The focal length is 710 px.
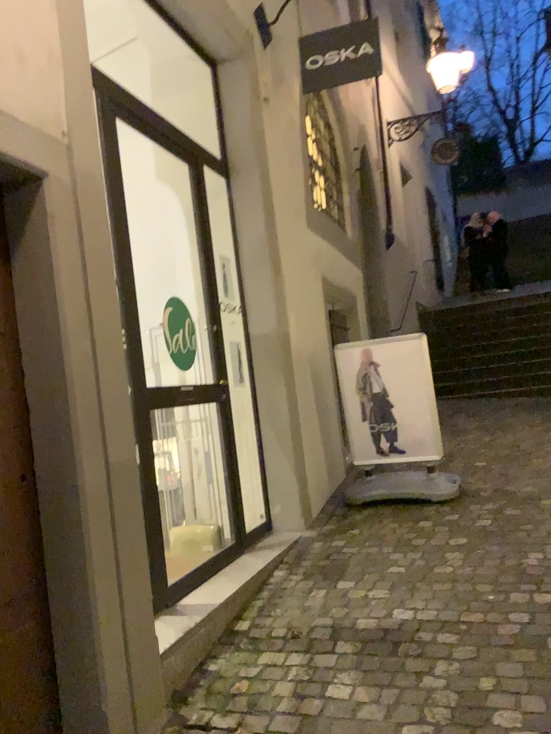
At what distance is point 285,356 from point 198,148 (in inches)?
56.5

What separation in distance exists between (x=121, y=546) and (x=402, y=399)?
287 cm

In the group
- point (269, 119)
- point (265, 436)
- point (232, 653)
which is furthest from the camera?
point (269, 119)

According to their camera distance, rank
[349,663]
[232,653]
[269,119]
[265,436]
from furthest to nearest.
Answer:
[269,119], [265,436], [232,653], [349,663]

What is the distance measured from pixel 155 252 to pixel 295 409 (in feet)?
4.52

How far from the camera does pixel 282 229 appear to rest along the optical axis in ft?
16.3

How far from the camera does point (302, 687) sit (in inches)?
103

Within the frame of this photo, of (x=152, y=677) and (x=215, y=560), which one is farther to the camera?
(x=215, y=560)

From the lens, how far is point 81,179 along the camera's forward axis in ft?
8.29

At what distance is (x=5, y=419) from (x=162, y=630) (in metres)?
1.13

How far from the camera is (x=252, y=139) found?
475cm

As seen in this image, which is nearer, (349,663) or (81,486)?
(81,486)

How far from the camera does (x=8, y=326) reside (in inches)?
90.8

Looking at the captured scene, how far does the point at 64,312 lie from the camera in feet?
7.78

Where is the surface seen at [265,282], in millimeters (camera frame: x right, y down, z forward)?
(-66, -565, 4754)

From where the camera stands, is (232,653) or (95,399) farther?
(232,653)

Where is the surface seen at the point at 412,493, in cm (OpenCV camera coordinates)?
(95, 87, 493)

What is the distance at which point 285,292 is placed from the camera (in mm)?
4842

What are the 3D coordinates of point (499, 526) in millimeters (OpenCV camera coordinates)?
(1284, 915, 4094)

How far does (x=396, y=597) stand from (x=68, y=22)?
9.08 ft

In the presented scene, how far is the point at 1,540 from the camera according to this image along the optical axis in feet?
7.07

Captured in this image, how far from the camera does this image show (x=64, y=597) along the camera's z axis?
91.2 inches

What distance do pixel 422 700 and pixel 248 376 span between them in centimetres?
247
